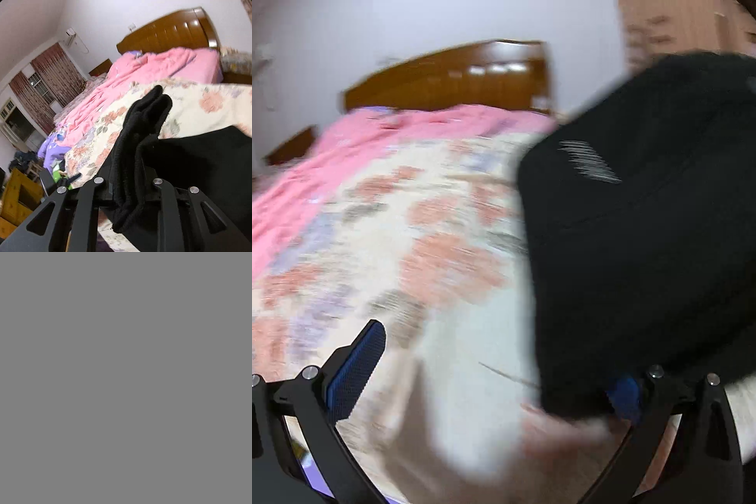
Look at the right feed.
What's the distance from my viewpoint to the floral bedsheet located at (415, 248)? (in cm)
21.2 cm
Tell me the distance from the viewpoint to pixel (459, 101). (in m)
1.416 m
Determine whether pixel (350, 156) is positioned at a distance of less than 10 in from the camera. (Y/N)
N
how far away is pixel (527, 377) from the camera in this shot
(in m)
0.118 m
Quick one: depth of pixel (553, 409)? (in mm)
103 mm
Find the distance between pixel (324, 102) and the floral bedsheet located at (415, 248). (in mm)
2619 mm
